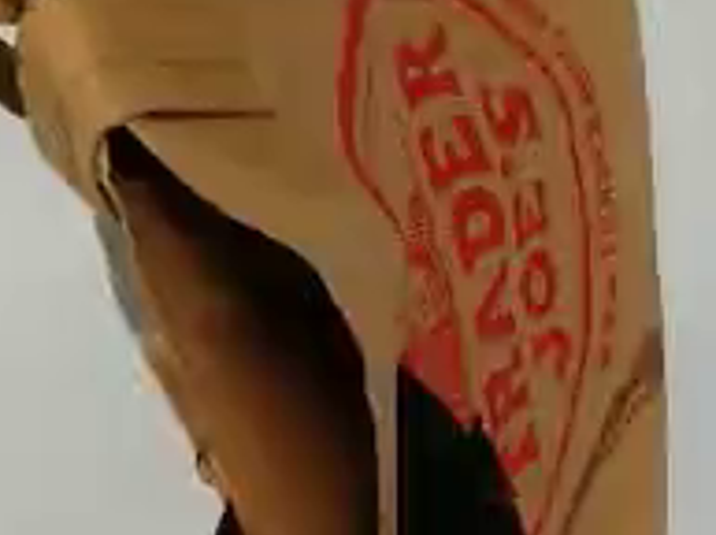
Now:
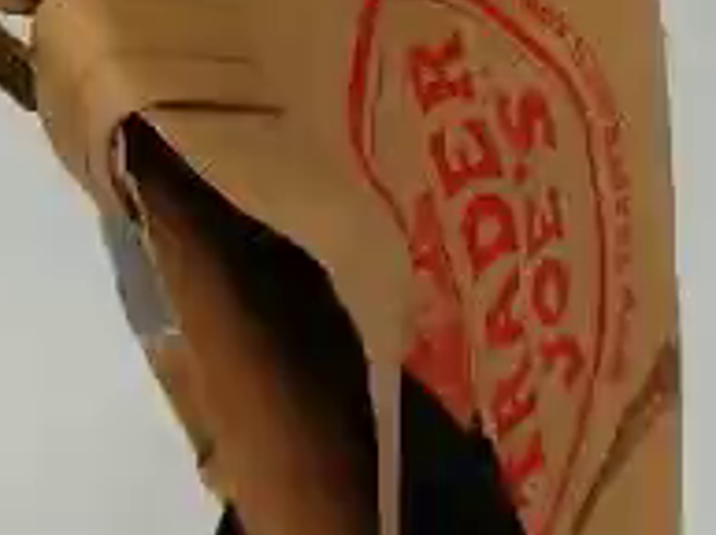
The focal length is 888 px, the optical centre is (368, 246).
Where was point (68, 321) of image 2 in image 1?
out of view
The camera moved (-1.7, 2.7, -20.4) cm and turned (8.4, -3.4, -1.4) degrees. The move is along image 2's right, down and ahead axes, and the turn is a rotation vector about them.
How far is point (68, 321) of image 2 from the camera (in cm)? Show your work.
Match in image 1: out of view, so can't triangulate
Estimated depth: about 100.3 cm
